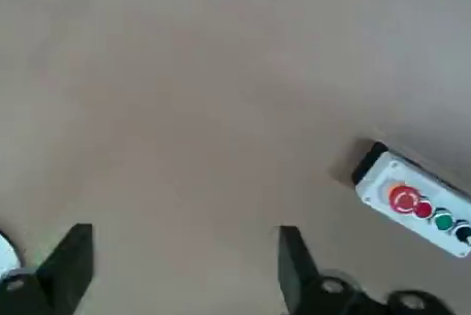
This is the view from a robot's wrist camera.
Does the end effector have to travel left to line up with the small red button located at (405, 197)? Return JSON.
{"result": false}
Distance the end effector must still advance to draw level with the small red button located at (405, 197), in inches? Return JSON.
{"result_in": 13.5}
